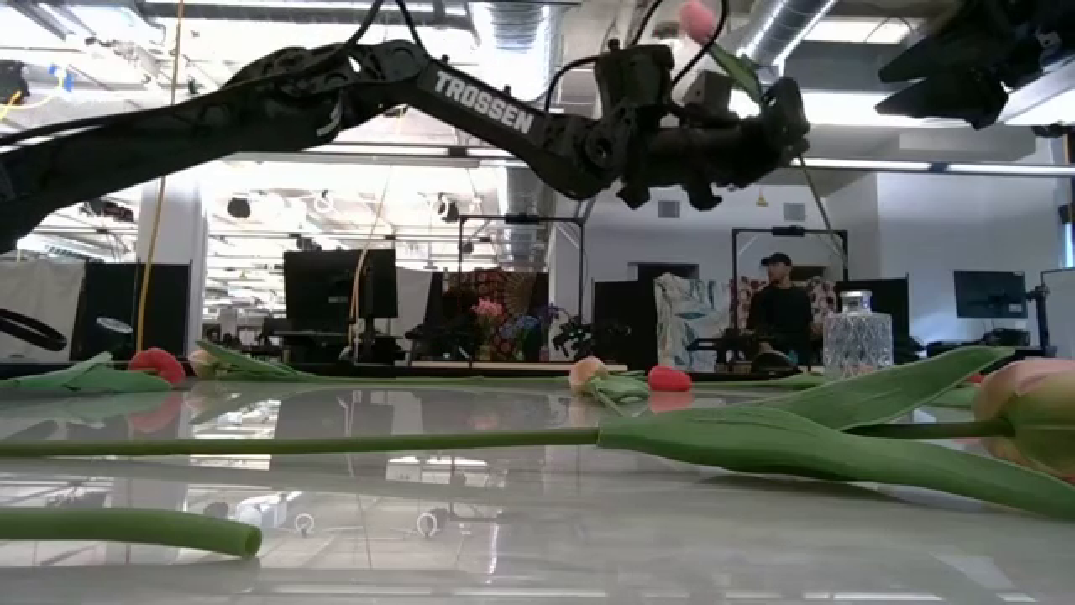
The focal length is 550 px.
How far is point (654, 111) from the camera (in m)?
0.527
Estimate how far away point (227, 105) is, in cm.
41.6
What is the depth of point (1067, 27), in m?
0.388
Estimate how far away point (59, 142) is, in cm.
38.6
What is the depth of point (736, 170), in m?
0.541
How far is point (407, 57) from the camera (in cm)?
45.8
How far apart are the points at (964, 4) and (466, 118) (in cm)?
38.3
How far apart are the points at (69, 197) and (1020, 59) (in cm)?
73.3
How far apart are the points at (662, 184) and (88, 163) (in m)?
0.466
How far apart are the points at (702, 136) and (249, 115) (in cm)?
39.3
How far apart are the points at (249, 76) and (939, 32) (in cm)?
51.4
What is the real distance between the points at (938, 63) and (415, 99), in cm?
40.9
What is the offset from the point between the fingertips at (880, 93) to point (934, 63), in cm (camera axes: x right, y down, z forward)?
0.8, -0.3, -5.1
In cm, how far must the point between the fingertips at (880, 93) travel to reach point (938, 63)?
5.3
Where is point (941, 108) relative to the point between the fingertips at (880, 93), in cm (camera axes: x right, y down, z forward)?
5.5, 1.0, 0.7
